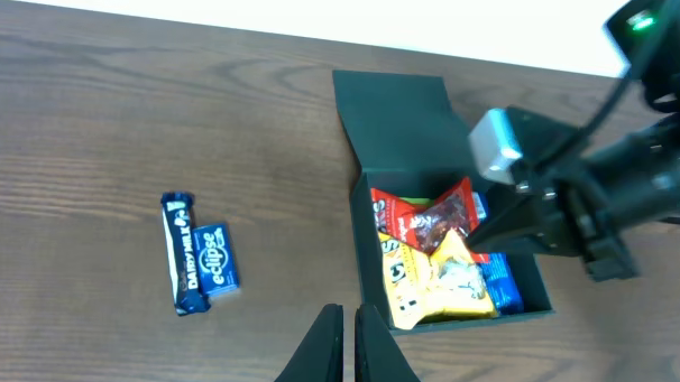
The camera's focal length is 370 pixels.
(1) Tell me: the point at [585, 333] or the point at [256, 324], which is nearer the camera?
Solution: point at [256, 324]
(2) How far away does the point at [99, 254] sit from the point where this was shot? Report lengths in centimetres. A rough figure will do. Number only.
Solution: 41
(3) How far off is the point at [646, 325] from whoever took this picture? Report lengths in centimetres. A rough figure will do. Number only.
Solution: 50
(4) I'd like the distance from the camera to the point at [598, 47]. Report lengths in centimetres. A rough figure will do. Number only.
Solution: 69
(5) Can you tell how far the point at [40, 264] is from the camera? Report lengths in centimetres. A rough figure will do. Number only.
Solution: 40
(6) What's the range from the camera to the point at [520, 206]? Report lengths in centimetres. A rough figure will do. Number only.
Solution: 26
